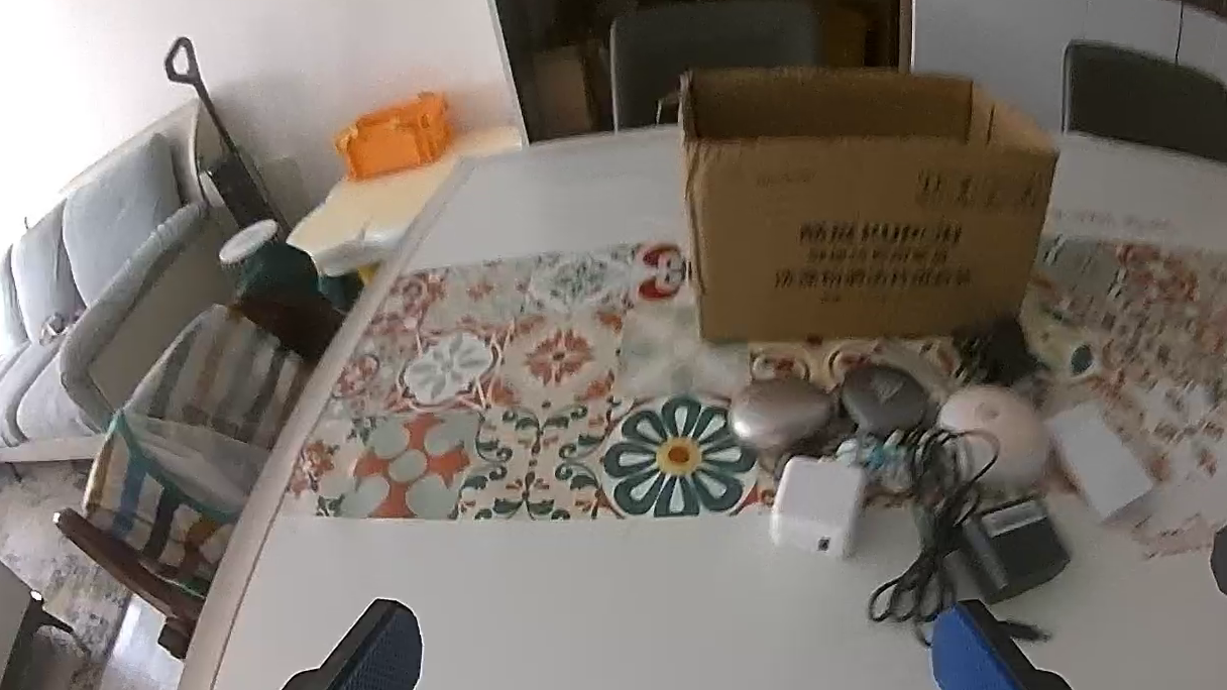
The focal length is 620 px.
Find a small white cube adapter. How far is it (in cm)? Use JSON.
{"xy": [820, 505], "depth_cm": 30.2}
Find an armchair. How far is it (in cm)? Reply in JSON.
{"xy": [170, 440], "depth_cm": 38.7}
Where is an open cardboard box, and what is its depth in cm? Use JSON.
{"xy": [866, 208], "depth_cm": 33.2}
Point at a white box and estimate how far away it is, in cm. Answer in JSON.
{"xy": [1100, 462], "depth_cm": 30.8}
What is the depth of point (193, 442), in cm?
40.5
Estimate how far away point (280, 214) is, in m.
1.631
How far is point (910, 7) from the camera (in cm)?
93.2
